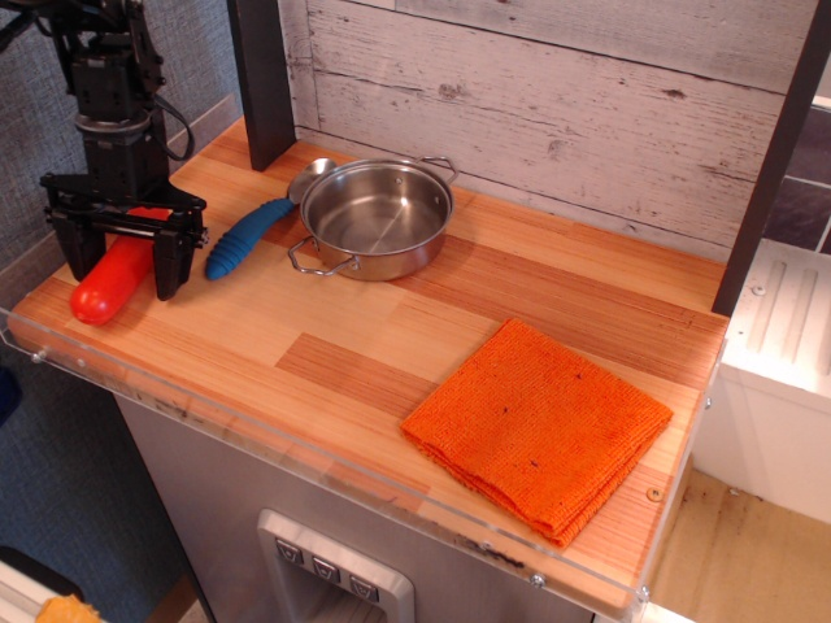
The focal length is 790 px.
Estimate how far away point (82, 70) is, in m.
0.42
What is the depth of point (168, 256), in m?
0.47
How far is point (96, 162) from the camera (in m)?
0.45
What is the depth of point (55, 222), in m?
0.47
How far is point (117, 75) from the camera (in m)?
0.42
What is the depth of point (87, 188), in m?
0.47
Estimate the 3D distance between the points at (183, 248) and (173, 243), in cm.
1.1
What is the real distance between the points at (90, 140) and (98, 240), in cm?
8.1
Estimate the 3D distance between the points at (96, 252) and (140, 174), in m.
0.07
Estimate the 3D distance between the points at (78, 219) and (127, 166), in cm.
5.7
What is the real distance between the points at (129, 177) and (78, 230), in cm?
5.7
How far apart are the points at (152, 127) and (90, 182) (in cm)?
4.8
